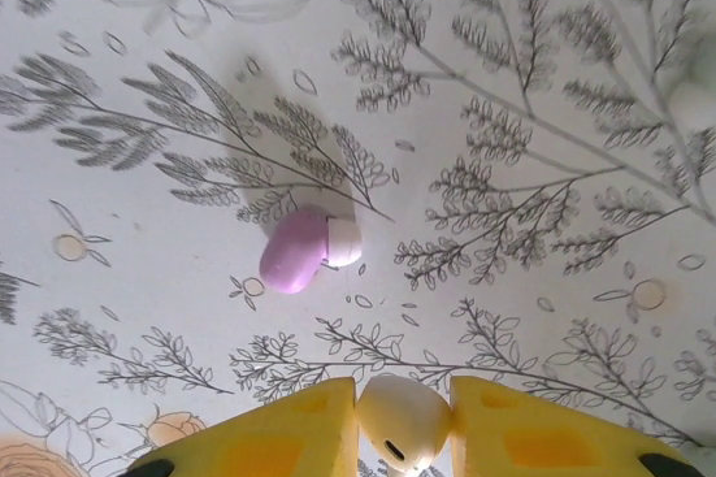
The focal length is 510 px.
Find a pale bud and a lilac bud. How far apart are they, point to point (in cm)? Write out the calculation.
Pale bud: at (396, 411), depth ≈ 8.1 cm
Lilac bud: at (294, 252), depth ≈ 12.4 cm
Gap across the image ≈ 3.3 cm
Depth gap = 12.4 − 8.1 = 4.3 cm
Distance = √(gap across the image² + depth gap²) = √(3.3² + 4.3²) = 5.4 cm
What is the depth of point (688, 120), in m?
0.12
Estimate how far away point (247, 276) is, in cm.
14.0
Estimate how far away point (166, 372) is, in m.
0.15
